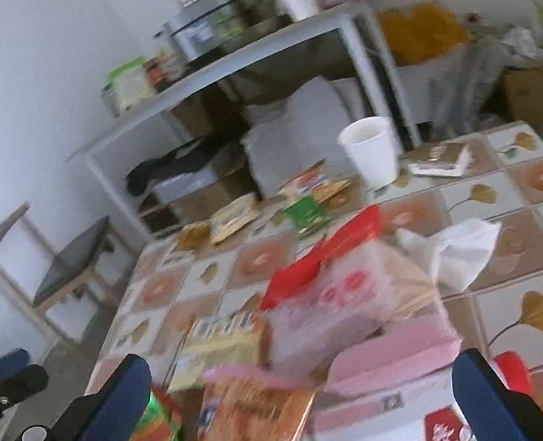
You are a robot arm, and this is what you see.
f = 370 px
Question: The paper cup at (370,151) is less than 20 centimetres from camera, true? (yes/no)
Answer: no

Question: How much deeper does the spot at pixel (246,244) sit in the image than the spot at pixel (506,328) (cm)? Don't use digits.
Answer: thirty-three centimetres

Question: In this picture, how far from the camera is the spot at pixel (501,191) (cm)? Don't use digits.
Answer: thirty-eight centimetres

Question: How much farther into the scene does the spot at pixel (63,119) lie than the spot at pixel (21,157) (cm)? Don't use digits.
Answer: twenty-five centimetres

